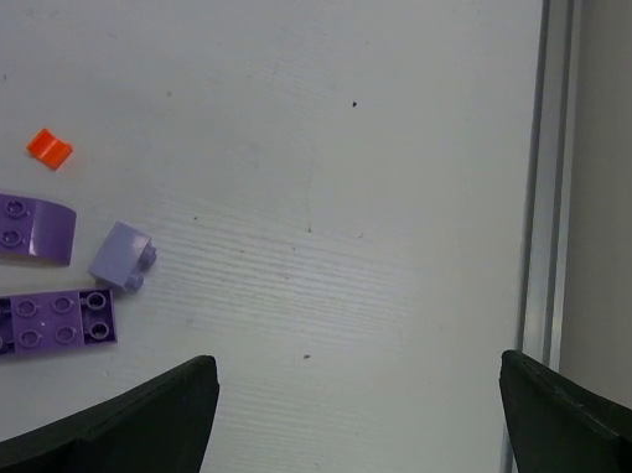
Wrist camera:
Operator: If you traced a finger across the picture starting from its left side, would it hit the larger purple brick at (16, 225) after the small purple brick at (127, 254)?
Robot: no
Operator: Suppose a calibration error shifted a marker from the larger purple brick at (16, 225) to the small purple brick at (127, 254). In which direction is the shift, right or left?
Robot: right
